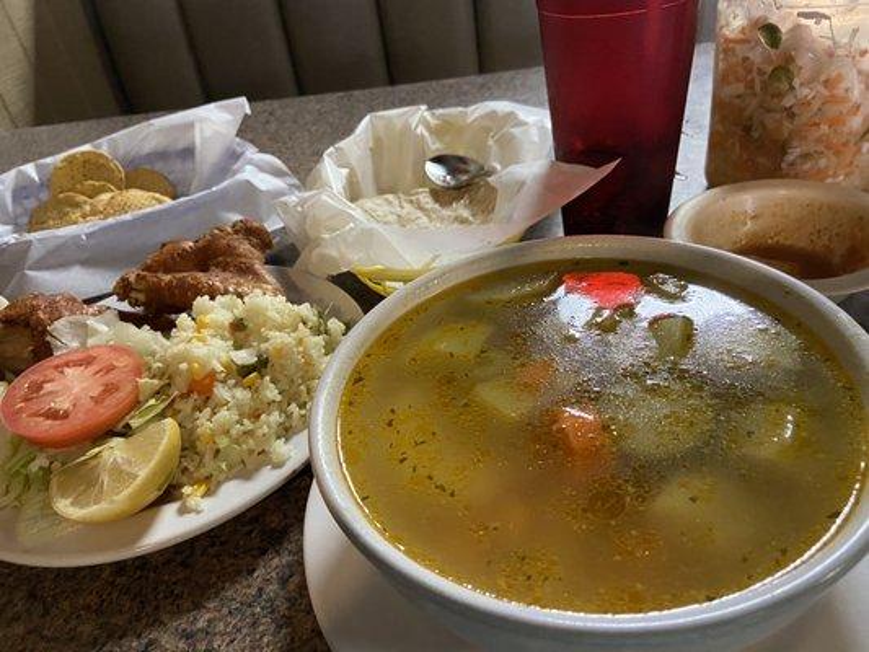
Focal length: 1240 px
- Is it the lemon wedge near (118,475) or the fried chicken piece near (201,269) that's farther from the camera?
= fried chicken piece
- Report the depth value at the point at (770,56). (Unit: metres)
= 0.560
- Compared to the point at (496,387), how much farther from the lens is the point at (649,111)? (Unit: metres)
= 0.124
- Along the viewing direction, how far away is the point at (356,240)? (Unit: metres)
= 0.614
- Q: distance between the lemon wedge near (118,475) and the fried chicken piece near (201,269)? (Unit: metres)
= 0.196
